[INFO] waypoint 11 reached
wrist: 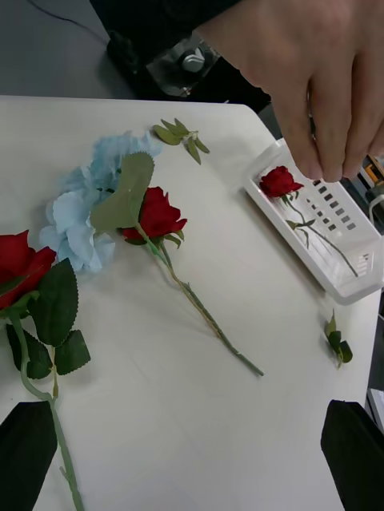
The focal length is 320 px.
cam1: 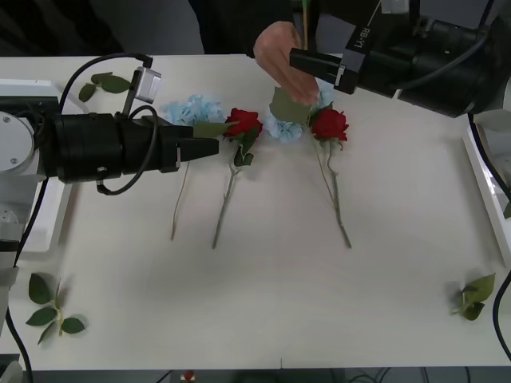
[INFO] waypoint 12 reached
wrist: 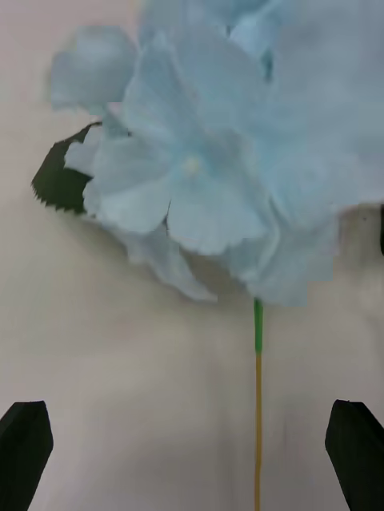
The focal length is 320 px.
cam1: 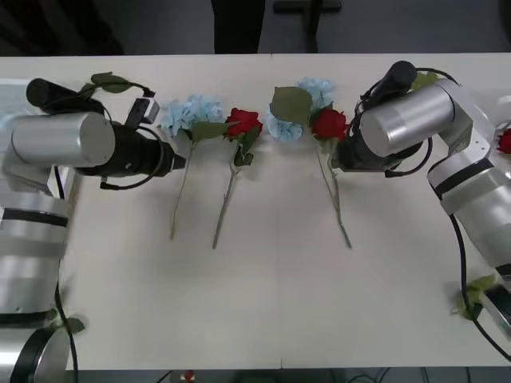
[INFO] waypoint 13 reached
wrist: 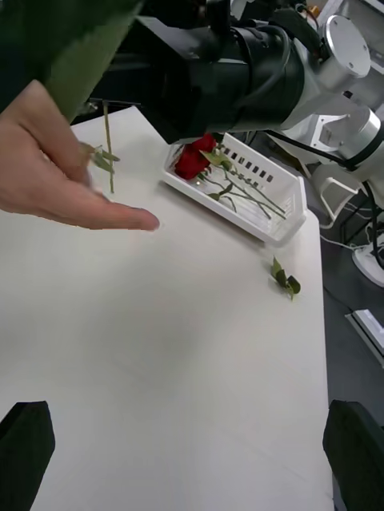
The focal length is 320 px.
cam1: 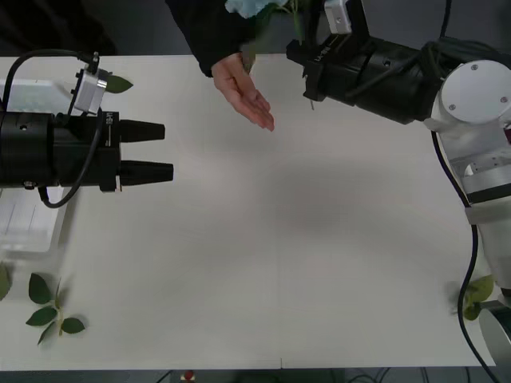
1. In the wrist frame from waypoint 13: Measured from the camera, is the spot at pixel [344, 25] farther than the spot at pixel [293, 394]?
No.
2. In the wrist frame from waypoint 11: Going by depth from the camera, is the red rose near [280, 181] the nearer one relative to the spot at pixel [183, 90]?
Yes.
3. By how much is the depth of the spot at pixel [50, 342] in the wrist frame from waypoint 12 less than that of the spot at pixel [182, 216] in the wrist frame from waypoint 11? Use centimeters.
35.5 centimetres.
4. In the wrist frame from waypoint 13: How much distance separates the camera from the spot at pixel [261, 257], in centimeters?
Approx. 74.0 centimetres.
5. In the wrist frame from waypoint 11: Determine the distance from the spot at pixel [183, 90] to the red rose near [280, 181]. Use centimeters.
Approx. 182.1 centimetres.
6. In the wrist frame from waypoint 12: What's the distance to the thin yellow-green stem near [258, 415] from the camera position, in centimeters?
Approx. 18.0 centimetres.
